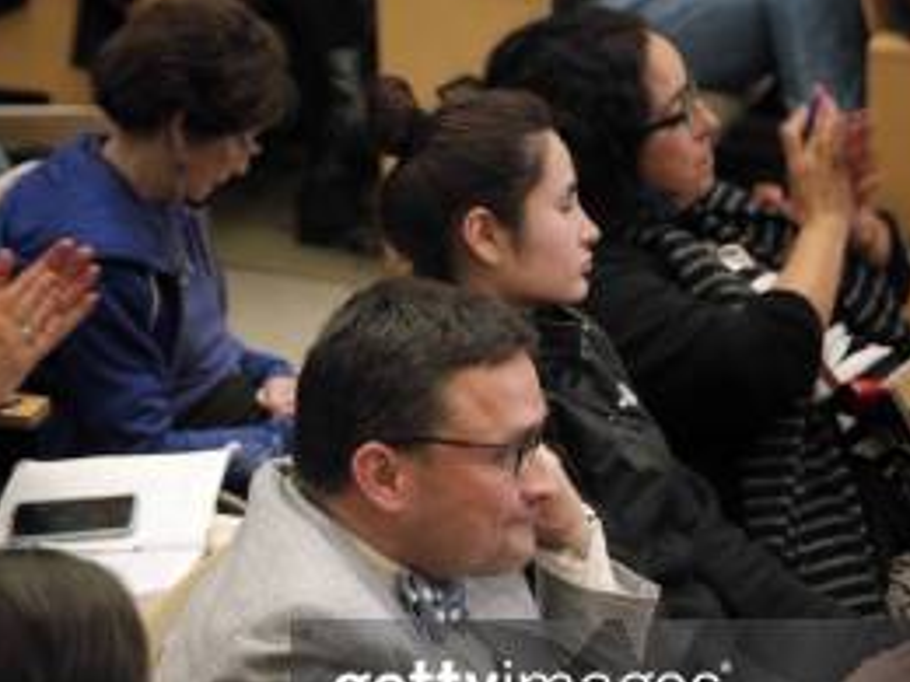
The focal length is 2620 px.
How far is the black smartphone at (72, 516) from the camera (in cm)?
283.4
